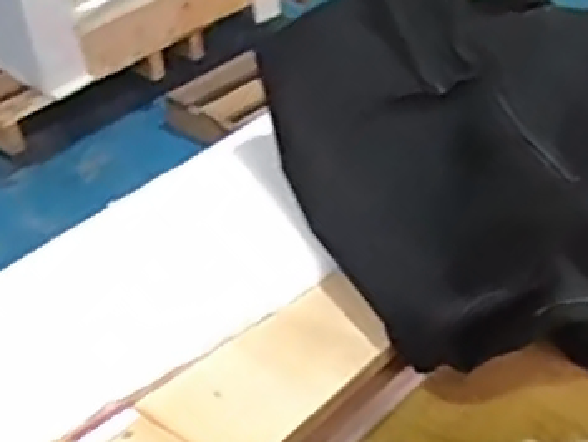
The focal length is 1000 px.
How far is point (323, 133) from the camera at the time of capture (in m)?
1.20

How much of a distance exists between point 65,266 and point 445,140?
1.635ft

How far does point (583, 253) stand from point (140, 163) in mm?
1693

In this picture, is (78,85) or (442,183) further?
(78,85)

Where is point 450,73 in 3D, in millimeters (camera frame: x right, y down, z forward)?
(194, -182, 1239)

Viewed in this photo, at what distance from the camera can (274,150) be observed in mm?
1283

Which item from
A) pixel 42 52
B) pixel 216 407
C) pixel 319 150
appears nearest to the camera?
pixel 216 407

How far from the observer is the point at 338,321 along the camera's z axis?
3.632 feet

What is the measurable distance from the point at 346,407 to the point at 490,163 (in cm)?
30.0

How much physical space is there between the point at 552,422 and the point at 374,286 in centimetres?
25.2

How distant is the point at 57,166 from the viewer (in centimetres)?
270.2

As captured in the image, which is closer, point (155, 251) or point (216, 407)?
point (216, 407)

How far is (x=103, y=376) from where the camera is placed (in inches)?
45.89

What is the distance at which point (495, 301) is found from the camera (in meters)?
1.07

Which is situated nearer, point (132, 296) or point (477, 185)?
point (477, 185)

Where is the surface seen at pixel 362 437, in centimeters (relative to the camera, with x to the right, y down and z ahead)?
(7.4, 23.4, 107.0)

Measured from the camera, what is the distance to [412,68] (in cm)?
126.1

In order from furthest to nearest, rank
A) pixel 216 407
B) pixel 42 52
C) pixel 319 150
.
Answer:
pixel 42 52, pixel 319 150, pixel 216 407

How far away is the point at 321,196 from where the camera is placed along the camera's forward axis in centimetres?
117.2

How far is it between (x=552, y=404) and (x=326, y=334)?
270 mm

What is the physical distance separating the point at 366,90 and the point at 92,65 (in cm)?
168.5

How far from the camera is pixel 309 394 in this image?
1.03m

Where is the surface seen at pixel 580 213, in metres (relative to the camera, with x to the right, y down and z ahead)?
(0.317, -0.009, 1.085)
